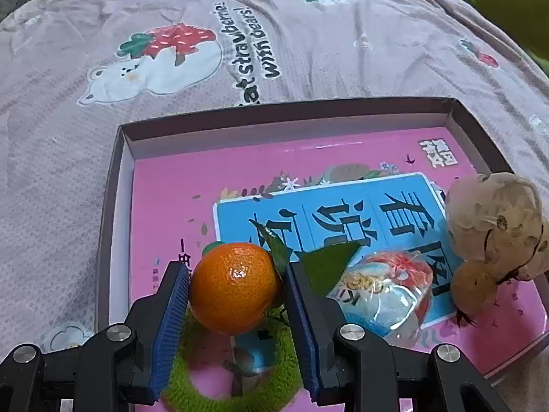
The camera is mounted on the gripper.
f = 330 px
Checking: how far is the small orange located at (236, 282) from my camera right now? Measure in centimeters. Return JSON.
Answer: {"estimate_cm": 11.0}
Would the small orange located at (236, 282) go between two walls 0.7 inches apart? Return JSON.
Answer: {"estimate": false}
